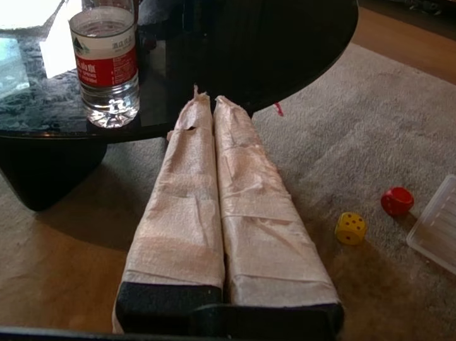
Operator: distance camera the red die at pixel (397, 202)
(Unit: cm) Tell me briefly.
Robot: The red die at pixel (397, 202) sits 90.8 cm from the camera.
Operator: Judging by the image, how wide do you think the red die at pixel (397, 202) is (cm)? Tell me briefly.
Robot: Edge to edge, the red die at pixel (397, 202) spans 6.6 cm.
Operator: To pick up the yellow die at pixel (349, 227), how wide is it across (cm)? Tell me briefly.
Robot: The width of the yellow die at pixel (349, 227) is 6.0 cm.
